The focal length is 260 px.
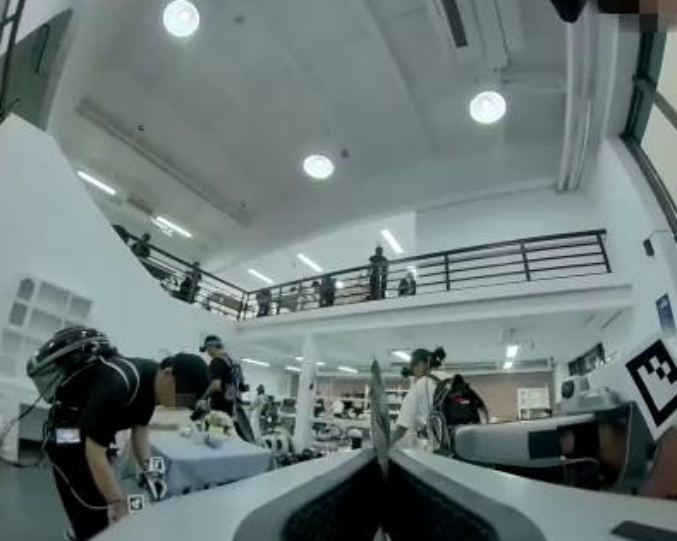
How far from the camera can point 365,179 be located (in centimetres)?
663.5

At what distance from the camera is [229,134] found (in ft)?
18.767

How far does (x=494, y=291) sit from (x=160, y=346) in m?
5.583

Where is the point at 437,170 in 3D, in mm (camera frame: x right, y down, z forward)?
(2229, -2404, 5785)

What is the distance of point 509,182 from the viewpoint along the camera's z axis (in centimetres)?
495.8

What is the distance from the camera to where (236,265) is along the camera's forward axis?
8.782 m

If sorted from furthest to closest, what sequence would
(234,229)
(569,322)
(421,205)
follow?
(234,229), (421,205), (569,322)

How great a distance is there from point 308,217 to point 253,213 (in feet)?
6.270

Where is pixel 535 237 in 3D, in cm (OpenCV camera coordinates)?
(367.8, -77.3, 416.9)

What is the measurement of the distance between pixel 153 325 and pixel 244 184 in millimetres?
4514

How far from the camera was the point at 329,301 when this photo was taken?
6.188m

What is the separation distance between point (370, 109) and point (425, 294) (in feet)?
12.777

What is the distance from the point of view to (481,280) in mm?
4393

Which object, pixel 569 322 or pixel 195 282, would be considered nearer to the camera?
pixel 569 322

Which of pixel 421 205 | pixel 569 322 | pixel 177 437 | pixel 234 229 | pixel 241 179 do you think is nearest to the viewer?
pixel 177 437

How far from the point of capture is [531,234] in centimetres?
433.3

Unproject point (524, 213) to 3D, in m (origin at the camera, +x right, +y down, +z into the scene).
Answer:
(3.779, -1.334, 4.623)

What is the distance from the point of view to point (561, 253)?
385.4 cm

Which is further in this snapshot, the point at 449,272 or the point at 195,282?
the point at 195,282

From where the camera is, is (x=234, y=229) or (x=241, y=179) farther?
(x=234, y=229)

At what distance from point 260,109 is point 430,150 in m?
3.736

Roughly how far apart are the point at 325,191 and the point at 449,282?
4211 mm

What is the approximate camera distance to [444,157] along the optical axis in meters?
5.724
